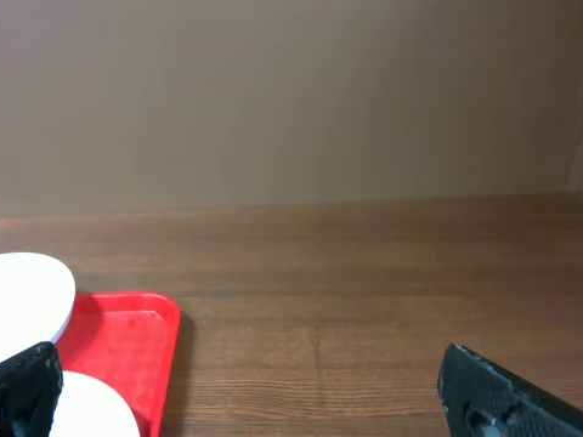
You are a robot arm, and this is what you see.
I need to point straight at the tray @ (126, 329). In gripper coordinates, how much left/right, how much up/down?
left 4.7 inches, then down 7.2 inches

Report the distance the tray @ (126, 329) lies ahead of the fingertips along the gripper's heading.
approx. 8.8 inches

